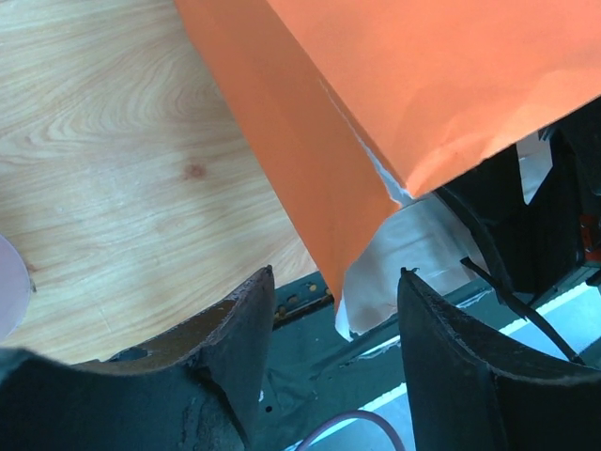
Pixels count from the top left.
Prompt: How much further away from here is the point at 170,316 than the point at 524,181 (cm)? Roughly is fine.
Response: ~13 centimetres

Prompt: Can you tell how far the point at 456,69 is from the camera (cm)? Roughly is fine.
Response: ~10 centimetres

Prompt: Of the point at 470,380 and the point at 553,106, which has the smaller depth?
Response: the point at 470,380

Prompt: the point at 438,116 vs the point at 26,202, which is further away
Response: the point at 26,202

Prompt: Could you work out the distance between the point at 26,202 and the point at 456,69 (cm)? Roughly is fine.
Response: ~30 centimetres

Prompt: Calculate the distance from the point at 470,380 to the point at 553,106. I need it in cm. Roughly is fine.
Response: ~7 centimetres

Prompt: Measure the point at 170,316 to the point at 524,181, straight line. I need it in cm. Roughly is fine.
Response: ~28 centimetres

